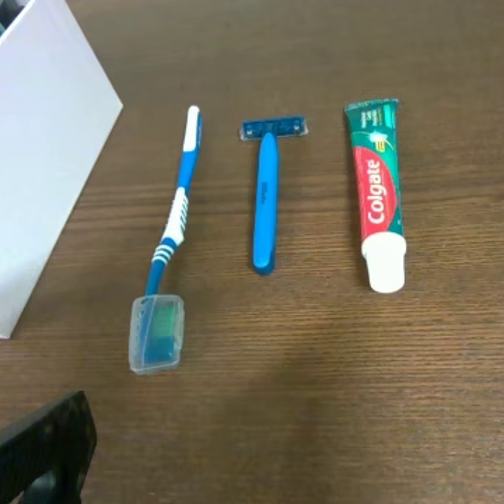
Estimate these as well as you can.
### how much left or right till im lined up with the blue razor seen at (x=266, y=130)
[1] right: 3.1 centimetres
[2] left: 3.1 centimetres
[2]

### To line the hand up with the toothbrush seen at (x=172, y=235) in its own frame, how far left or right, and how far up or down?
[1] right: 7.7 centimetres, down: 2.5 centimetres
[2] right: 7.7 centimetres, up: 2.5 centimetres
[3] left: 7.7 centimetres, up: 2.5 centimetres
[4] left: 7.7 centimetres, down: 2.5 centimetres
[4]

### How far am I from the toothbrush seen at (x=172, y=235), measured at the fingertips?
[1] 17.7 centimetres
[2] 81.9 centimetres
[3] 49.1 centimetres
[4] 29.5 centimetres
[1]

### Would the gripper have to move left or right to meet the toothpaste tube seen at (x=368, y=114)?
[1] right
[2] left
[1]

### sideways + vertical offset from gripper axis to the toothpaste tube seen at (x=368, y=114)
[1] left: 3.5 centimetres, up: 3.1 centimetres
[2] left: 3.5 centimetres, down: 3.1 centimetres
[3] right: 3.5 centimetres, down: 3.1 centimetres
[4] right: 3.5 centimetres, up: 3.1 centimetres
[4]

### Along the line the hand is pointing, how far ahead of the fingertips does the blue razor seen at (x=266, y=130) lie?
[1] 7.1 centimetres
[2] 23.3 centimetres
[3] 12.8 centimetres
[2]

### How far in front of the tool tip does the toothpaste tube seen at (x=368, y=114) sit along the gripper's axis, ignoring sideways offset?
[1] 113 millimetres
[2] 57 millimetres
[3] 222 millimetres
[3]

